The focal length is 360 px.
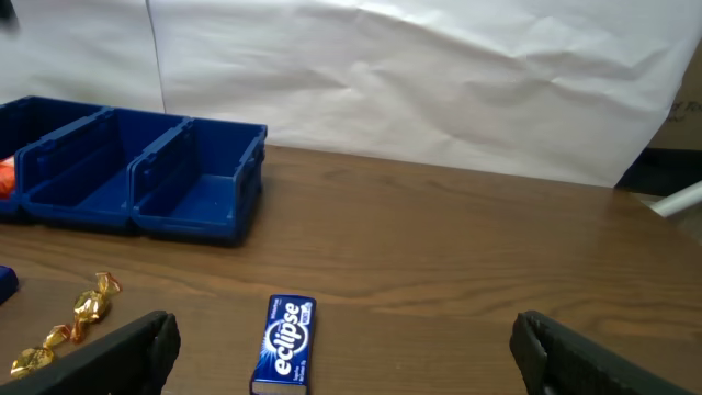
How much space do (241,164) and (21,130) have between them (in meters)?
0.286

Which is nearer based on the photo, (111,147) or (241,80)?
(111,147)

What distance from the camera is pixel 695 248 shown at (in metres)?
0.505

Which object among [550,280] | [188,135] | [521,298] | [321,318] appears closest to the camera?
[321,318]

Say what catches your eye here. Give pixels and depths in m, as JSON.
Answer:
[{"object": "white backdrop", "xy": [440, 89], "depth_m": 0.539}]

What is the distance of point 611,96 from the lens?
54.5cm

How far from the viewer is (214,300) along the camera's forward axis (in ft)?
1.022

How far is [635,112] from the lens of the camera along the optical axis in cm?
55.9

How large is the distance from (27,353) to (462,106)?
0.558 m

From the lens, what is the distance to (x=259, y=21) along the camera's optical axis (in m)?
0.494

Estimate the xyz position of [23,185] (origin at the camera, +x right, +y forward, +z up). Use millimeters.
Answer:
(-298, 327, 14)

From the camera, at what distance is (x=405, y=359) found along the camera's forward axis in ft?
0.938

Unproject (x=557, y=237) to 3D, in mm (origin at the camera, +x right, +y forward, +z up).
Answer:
(279, 478, -49)

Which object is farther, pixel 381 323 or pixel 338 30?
pixel 338 30

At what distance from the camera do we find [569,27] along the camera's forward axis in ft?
1.627

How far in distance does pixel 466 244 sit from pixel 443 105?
9.06 inches

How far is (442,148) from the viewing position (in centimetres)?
59.2

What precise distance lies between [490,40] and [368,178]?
26.1 centimetres
